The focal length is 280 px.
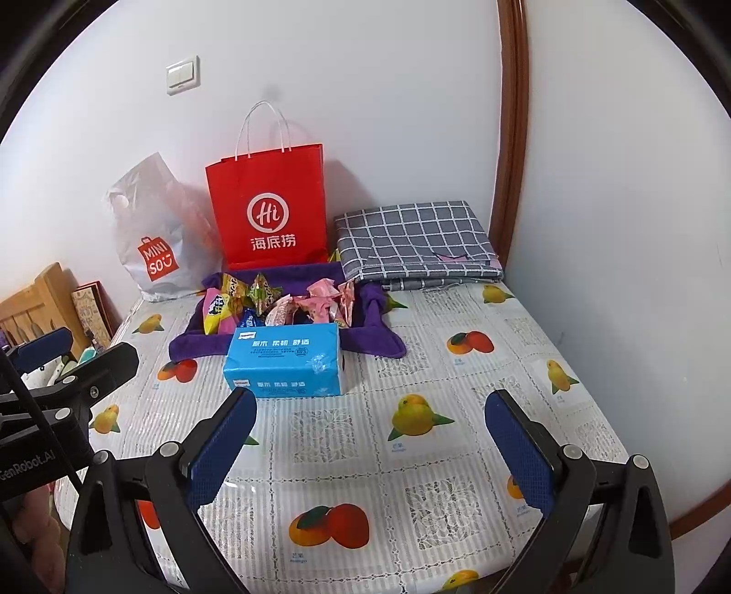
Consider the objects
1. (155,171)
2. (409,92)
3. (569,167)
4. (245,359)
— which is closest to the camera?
(245,359)

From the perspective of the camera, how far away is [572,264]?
497 mm

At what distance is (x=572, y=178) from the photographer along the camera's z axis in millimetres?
437

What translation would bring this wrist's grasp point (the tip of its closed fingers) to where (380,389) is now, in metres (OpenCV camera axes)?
(0.011, 0.071, 0.246)

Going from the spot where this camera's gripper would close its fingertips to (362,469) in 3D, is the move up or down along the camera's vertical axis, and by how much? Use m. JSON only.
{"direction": "down", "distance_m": 0.141}

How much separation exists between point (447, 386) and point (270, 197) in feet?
1.482

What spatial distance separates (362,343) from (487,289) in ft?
1.015

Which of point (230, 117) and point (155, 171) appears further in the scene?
point (230, 117)

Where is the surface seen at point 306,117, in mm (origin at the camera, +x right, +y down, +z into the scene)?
(-145, -432, 508)

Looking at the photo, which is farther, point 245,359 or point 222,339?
point 222,339

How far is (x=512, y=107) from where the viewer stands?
504 mm

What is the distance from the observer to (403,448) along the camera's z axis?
0.304 m

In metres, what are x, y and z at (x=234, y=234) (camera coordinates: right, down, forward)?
(-0.282, -0.158, 0.517)

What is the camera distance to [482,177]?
2.141 ft

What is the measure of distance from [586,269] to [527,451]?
0.569 m

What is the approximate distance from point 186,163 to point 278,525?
0.732 m

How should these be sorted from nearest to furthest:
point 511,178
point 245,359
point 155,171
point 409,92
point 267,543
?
point 267,543 < point 245,359 < point 155,171 < point 409,92 < point 511,178

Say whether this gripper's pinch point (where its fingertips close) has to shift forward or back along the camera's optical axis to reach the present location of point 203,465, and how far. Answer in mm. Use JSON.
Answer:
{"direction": "back", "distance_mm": 66}

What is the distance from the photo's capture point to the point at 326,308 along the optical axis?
0.427 meters

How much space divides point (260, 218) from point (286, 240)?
7.1 centimetres

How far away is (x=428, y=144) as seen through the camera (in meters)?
0.587

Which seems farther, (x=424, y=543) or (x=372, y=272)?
(x=372, y=272)

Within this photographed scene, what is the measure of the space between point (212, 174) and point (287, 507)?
1.806 ft

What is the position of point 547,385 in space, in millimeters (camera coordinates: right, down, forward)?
(264, 111, 354)

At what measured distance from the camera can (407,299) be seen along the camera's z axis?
53.5cm

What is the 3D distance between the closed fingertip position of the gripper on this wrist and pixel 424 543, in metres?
0.222

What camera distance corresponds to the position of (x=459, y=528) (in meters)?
0.220
